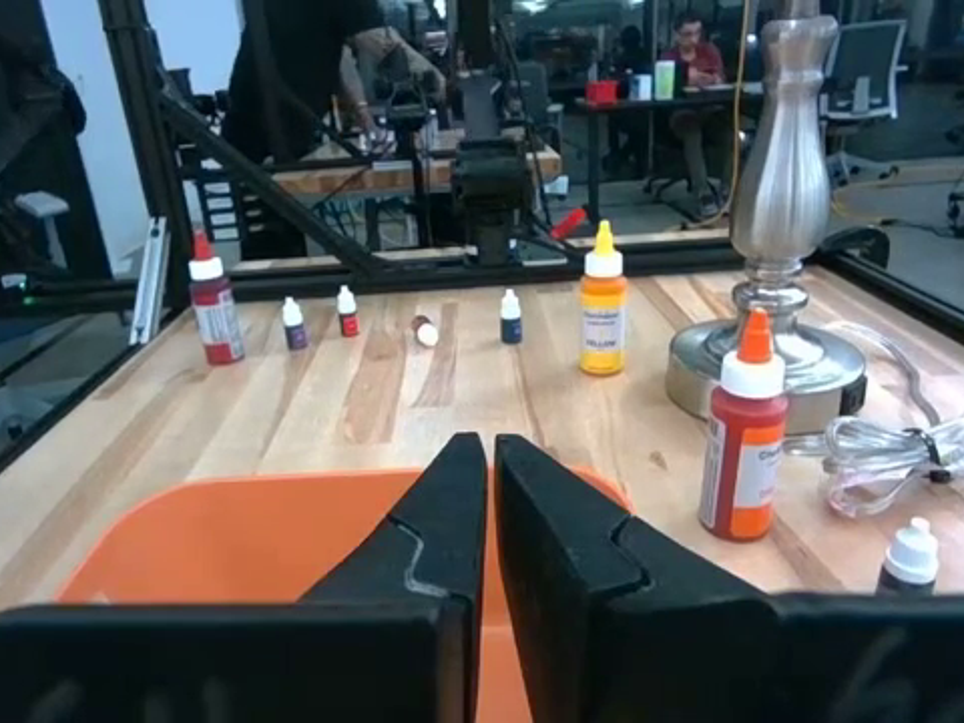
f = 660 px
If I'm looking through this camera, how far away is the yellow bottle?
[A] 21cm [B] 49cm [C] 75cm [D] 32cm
B
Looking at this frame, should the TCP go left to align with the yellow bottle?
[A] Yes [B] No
B
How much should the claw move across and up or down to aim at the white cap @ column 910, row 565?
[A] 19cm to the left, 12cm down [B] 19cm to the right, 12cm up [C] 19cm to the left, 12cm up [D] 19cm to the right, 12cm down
D
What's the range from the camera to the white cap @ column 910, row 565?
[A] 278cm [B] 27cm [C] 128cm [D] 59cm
B
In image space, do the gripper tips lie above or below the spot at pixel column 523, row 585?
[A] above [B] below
A
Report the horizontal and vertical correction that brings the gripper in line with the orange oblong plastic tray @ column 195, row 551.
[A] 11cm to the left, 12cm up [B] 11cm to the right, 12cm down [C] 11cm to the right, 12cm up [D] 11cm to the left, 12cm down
D
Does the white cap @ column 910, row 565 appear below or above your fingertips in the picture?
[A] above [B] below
B
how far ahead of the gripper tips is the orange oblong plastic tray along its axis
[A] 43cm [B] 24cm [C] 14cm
C
